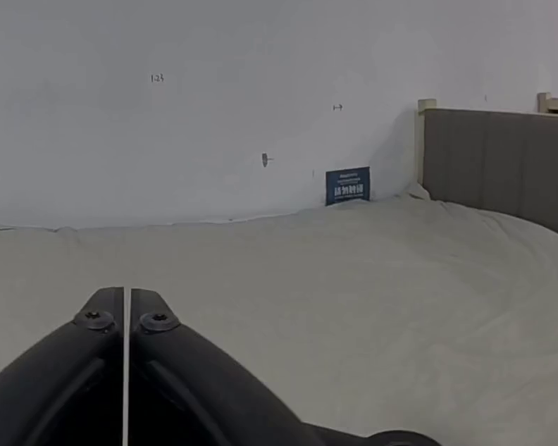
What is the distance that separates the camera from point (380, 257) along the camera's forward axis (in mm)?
974

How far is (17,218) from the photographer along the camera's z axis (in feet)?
3.682

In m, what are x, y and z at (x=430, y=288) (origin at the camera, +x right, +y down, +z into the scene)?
(0.313, 0.143, 0.814)

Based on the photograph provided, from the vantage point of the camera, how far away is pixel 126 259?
0.940m

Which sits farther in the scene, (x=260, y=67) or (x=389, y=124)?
(x=389, y=124)

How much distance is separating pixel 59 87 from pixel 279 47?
2.408ft

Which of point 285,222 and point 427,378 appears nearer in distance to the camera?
point 427,378

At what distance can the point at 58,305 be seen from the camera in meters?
0.692

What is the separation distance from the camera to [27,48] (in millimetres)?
974

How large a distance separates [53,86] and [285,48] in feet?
2.546

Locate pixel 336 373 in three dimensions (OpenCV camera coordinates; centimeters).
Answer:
(9.6, 22.4, 59.5)

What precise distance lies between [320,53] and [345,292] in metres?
0.842

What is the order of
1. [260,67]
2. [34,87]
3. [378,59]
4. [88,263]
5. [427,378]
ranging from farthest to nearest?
[378,59] > [260,67] > [34,87] > [88,263] > [427,378]

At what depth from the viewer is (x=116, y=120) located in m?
1.140

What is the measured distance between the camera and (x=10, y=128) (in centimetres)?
103.3

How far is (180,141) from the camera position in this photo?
4.019ft

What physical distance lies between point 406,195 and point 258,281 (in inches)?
31.21

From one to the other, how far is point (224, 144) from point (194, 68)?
264 millimetres

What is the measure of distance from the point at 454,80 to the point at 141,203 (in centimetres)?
129.8

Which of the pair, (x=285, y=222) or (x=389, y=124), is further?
(x=389, y=124)

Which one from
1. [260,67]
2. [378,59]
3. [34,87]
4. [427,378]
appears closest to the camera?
[427,378]

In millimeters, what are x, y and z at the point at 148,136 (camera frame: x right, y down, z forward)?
(-405, -268, 1187)

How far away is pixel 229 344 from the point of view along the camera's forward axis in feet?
2.149
